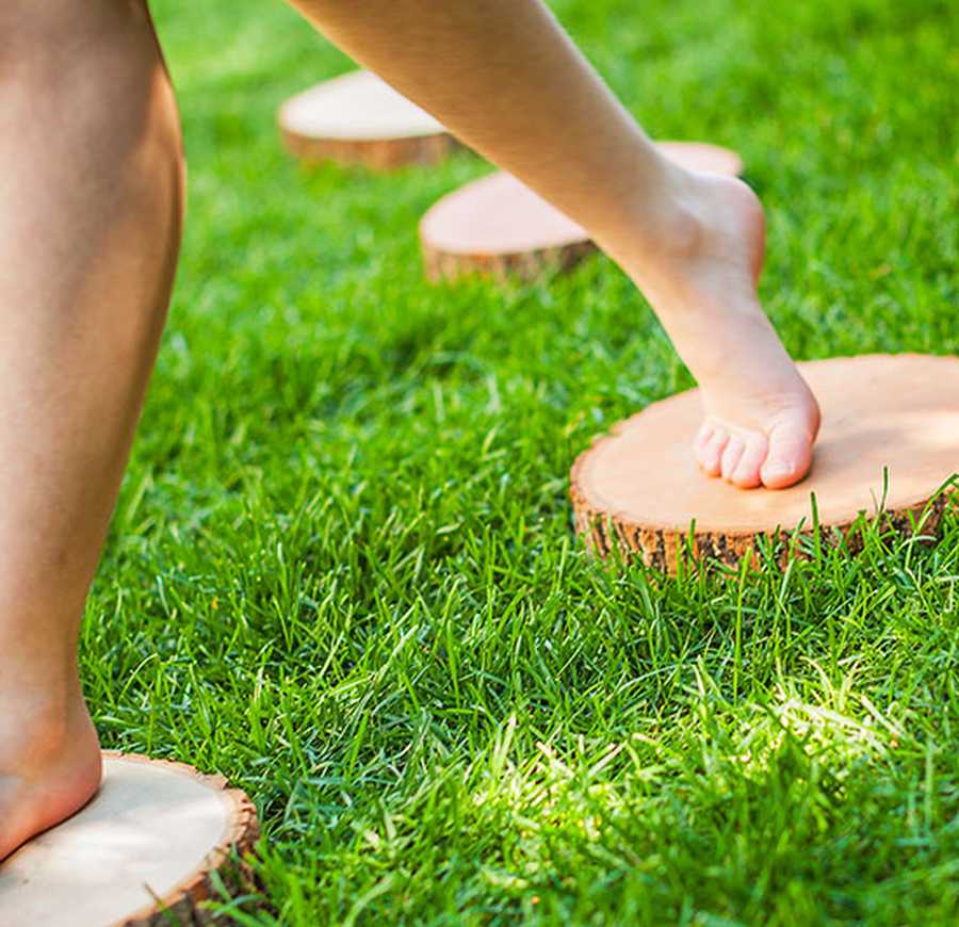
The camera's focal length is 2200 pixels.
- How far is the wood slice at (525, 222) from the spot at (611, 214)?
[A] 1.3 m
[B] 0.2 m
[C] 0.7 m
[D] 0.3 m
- C
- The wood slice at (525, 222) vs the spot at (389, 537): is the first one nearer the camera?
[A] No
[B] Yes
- A
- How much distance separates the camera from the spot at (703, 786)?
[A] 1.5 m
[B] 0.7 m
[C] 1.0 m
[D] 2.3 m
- C
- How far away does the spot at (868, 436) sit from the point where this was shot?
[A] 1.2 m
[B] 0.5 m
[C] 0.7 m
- A
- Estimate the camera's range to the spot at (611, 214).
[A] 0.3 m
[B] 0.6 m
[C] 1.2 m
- C
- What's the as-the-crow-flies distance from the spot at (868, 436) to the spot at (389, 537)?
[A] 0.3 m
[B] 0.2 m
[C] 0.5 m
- A
